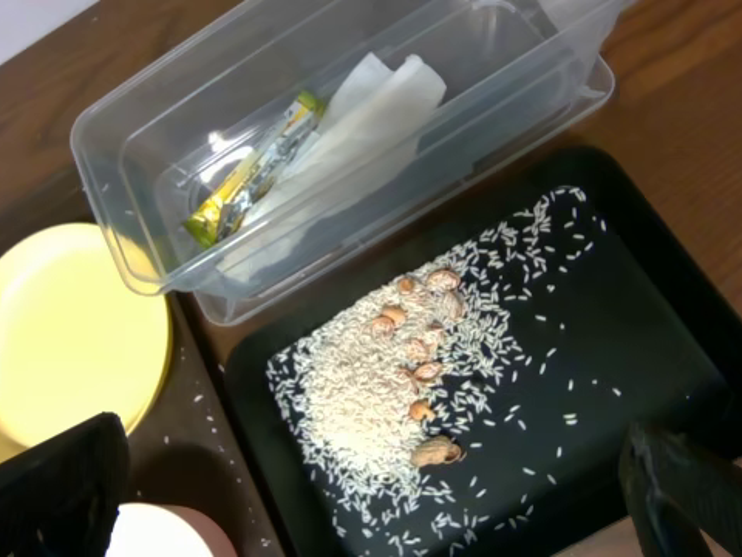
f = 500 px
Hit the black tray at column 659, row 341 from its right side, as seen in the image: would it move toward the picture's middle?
yes
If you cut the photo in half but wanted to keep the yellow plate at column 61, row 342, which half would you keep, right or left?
left
